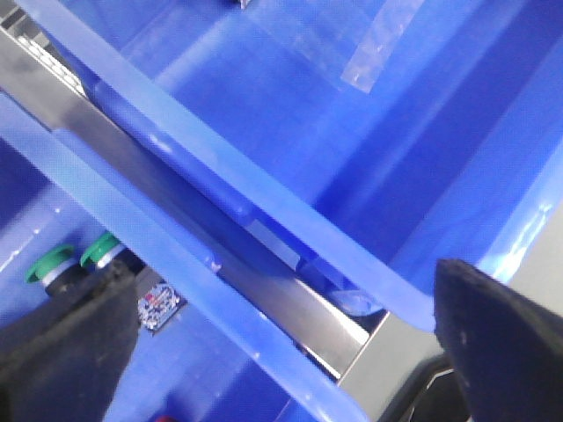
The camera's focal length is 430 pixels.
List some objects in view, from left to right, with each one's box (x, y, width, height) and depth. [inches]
- black object: [0, 262, 138, 160]; 2.8 in
- blue plastic bin: [0, 140, 289, 282]; 13.2 in
- blue plastic bin: [18, 0, 545, 330]; 15.1 in
- small bottle with green cap: [26, 244, 62, 52]; 12.0 in
- black object: [45, 264, 44, 32]; 12.1 in
- small bottle with green cap: [80, 231, 66, 43]; 12.2 in
- clear plastic strip: [341, 0, 84, 93]; 16.2 in
- black object: [435, 260, 128, 162]; 3.1 in

